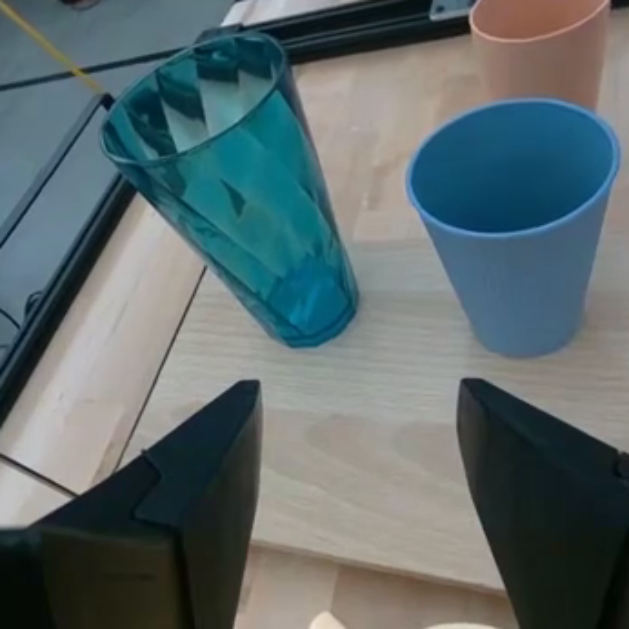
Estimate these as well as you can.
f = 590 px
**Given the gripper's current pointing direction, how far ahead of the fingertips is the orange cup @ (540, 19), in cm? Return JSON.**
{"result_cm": 31.9}

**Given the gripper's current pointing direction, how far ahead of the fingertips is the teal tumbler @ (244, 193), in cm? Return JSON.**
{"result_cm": 15.6}

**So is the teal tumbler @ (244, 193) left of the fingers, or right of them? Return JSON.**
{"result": "left"}

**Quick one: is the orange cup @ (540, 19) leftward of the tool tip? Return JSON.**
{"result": false}

